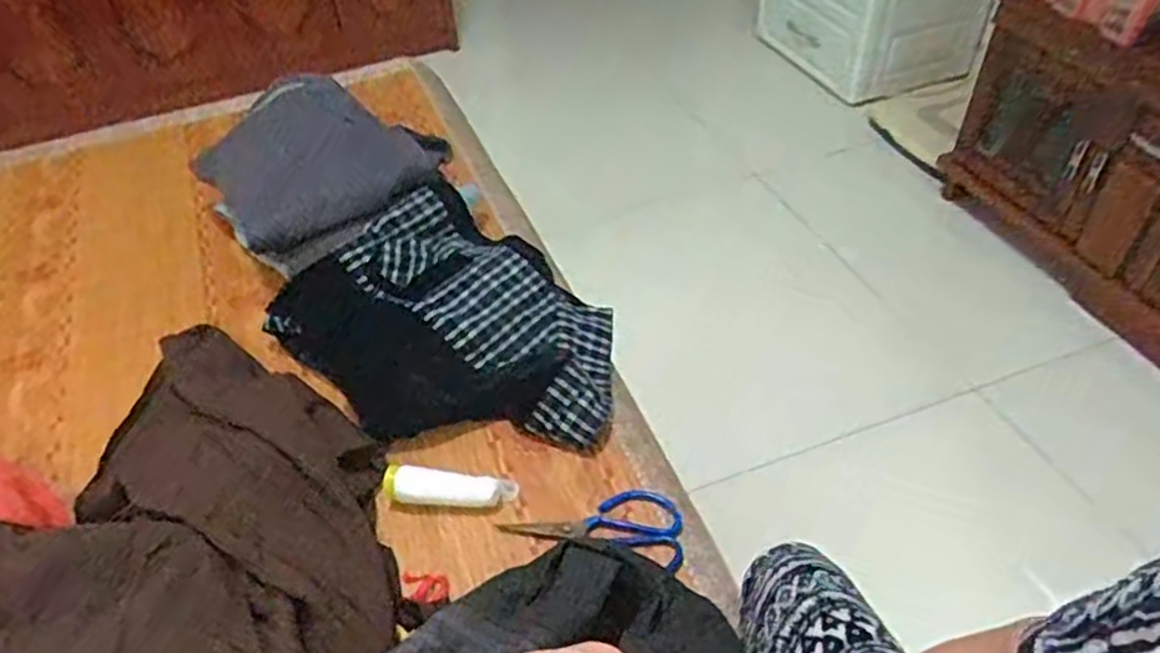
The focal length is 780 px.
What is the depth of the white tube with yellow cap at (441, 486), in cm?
84.1
